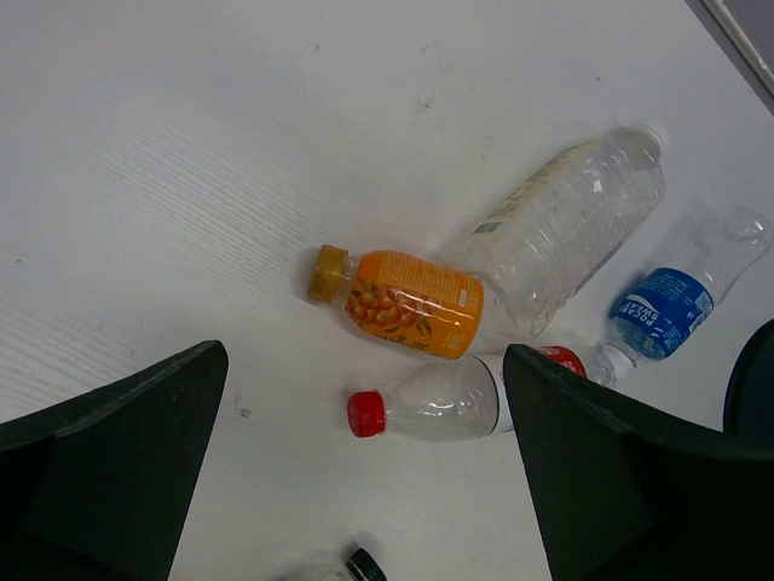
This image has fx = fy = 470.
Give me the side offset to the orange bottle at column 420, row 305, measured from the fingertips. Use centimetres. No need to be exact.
3 centimetres right to line up with the orange bottle at column 420, row 305.

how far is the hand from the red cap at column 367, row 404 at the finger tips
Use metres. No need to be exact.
That's about 0.19 metres.

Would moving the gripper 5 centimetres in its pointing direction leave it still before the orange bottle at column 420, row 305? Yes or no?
Yes

